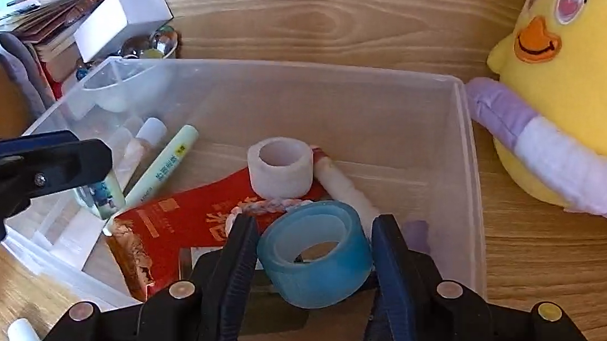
Q1. I'd like to know the width of the white tape roll.
A. 1.0 inches
B. 1.6 inches
A1. B

Q2. From this vantage point, how far off is the white tape roll?
A. 4.2 inches
B. 8.1 inches
C. 2.2 inches
A2. B

